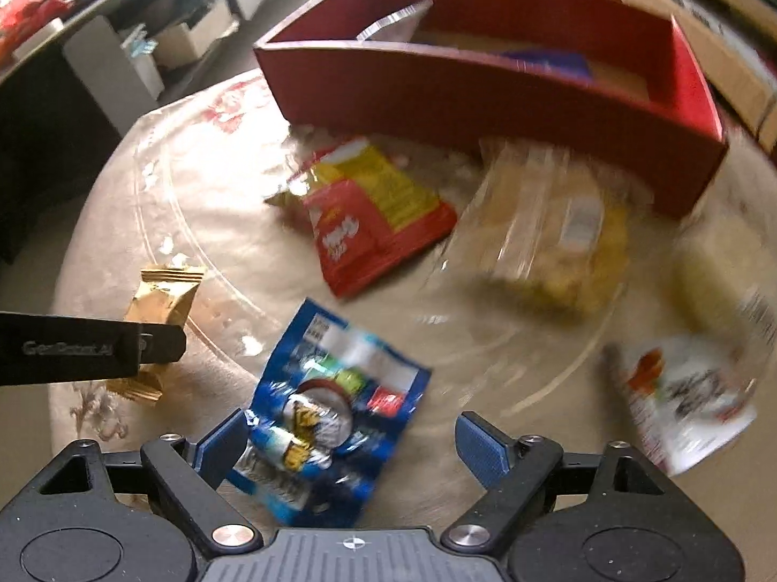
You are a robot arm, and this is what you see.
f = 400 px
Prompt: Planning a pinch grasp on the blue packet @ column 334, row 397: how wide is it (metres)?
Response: Around 0.062 metres.

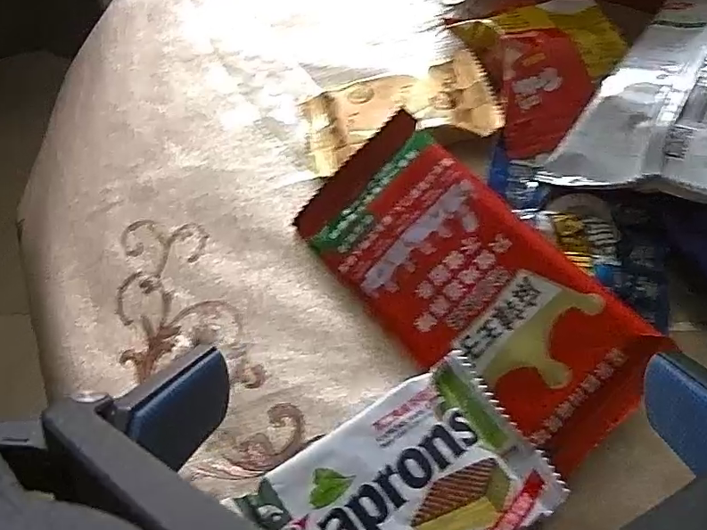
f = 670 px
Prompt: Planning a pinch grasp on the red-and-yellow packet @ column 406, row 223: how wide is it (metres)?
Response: Around 0.055 metres.

